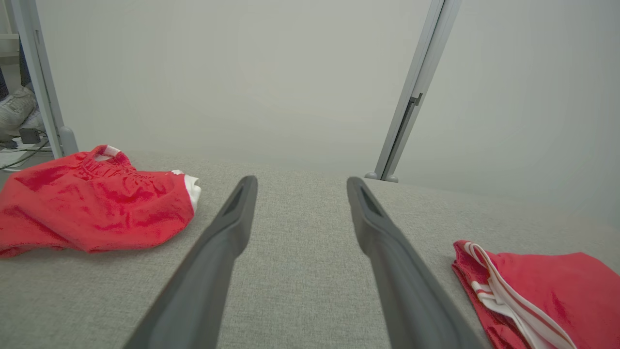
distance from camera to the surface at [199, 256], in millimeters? 66 millimeters.
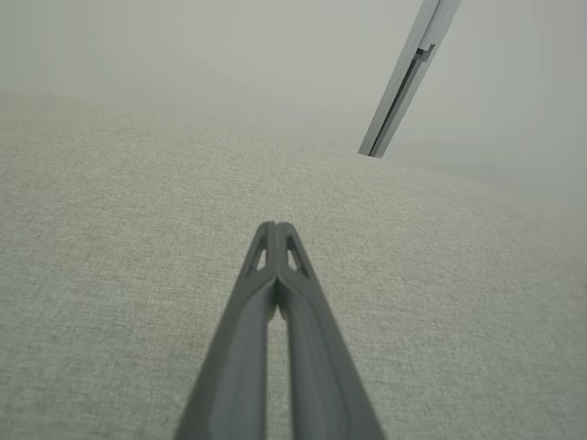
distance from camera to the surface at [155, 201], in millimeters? 228 millimeters.
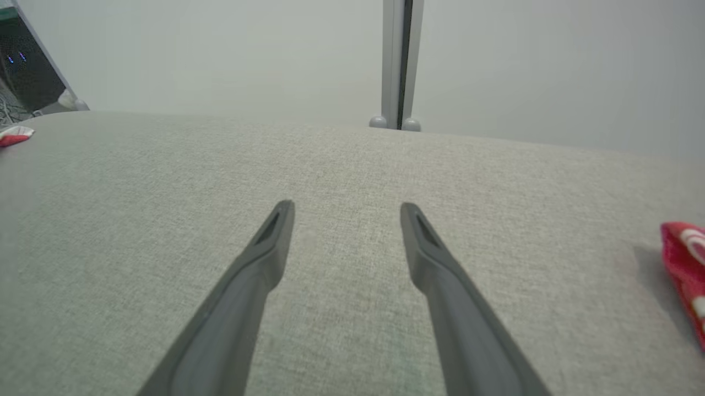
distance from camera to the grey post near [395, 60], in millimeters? 511 millimeters.
